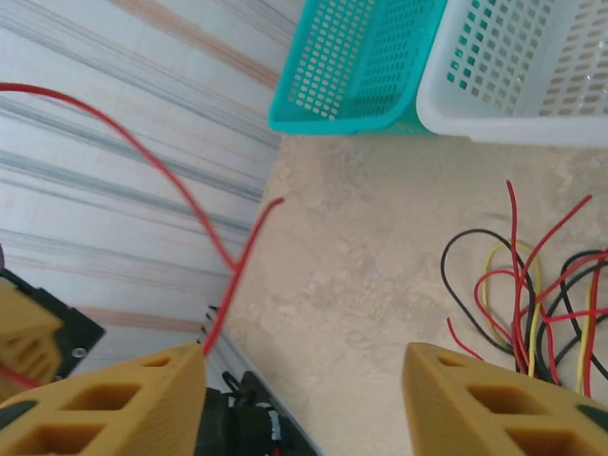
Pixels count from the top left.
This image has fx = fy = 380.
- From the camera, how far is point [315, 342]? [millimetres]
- Around 490 millimetres.
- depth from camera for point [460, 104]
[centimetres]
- Around 29.8 centimetres.
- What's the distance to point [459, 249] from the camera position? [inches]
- Around 14.1 inches.
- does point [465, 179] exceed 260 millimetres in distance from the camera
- Yes.
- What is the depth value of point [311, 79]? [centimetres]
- Around 52.6 centimetres.
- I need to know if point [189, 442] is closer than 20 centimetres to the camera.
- Yes.
